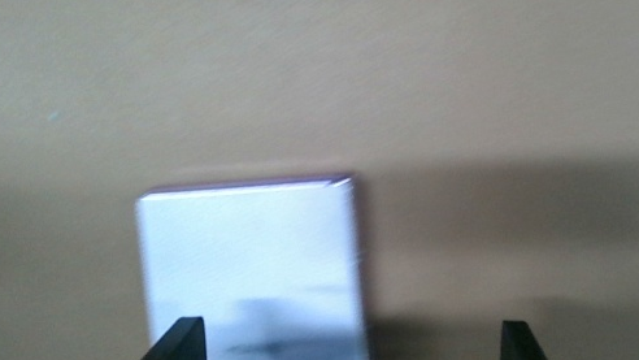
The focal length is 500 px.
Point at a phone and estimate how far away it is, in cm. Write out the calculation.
Pixel: (253, 257)
Edge pixels: (147, 313), (362, 295)
Size in the image = sqrt((362 - 147)^2 + (313 - 295)^2) = 216 px
Real size ≈ 7.7 cm
Depth = focal length * real size / size in the image = 500 * 7.7 / 216 = 17.8 cm
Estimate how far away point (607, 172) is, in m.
0.174
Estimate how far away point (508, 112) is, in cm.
17.6
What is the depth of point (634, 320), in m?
0.176
